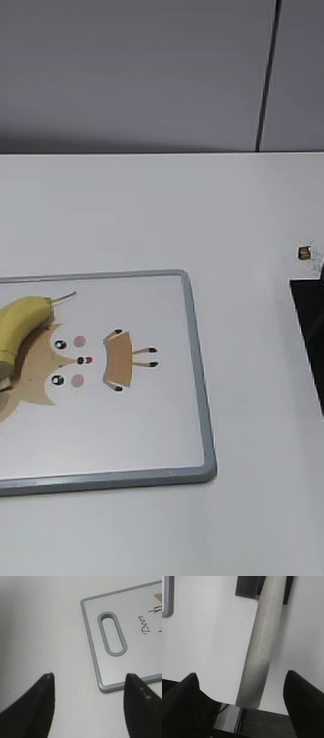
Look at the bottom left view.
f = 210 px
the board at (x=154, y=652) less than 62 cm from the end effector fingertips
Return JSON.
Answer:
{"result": true}
